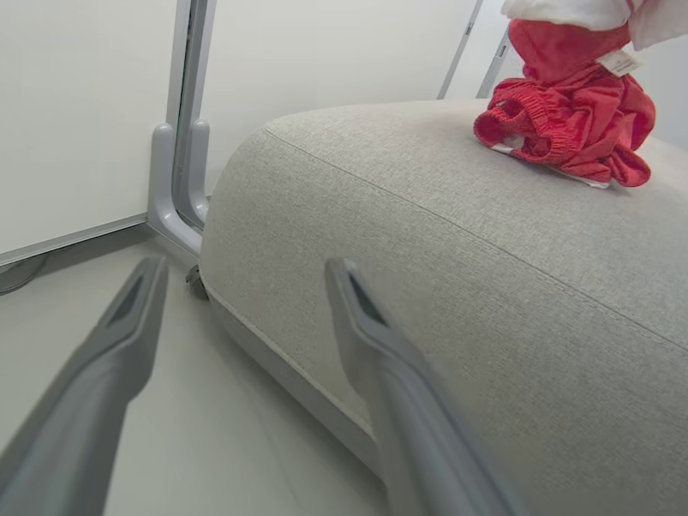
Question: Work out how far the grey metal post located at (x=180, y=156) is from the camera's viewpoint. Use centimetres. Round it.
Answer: 70 centimetres

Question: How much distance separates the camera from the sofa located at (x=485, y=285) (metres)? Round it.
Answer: 0.34 metres

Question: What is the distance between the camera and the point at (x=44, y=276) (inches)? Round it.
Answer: 23 inches

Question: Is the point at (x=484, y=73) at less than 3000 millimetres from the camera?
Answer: Yes

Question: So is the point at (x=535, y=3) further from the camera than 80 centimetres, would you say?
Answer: No

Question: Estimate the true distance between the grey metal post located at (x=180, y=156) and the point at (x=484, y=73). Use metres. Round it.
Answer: 1.14 metres

